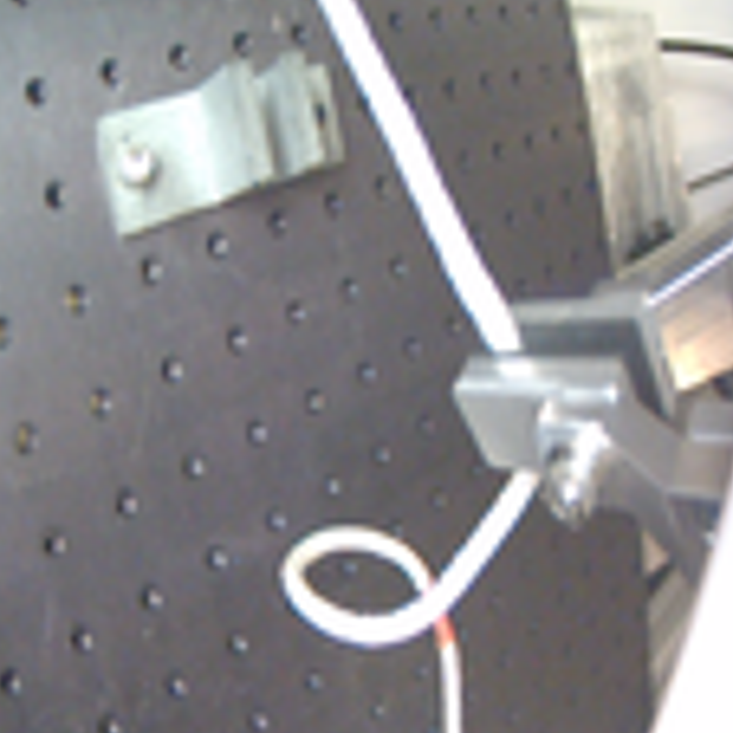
(1) From where this photo was taken, how far away is pixel (334,593) (centimeters)? Digits only.
Solution: 24.7
(2) depth of pixel (126,638)
Use centimeters. Digits only.
Solution: 19.8
(3) Give me the direct distance from pixel (664,171) to pixel (535,158). Use centimeters. Digits only.
Solution: 55.3
(4) What distance is there between pixel (457,437) and pixel (625,677) (centimeters)? Digits only.
Solution: 19.6
(5) How much distance separates the camera from pixel (385,372) (centimeters)? Digits only.
Solution: 26.3
